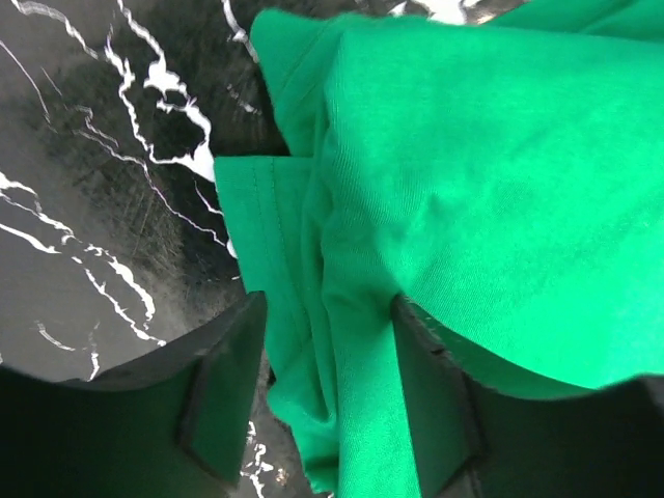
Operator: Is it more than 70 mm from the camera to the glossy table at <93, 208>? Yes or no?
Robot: Yes.
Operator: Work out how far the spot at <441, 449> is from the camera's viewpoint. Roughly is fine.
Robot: 85 mm.
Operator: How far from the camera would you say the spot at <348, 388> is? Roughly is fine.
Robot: 149 mm.
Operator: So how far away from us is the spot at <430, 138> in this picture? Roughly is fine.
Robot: 133 mm.
